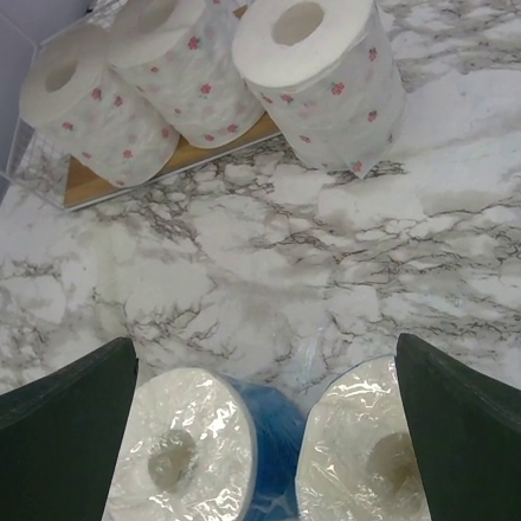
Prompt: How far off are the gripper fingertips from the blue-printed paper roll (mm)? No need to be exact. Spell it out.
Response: One hundred forty-four millimetres.

